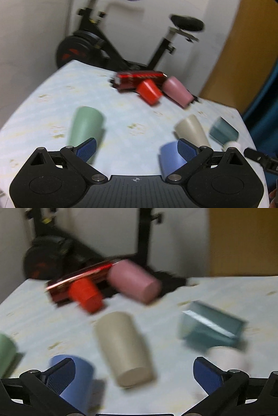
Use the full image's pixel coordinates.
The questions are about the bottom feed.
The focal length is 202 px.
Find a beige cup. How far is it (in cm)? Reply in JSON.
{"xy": [123, 348], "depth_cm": 27.3}
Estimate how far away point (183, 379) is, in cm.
27.6
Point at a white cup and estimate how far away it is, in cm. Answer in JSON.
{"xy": [227, 357], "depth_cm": 22.0}
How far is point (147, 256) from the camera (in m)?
0.874
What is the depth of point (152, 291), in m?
0.420
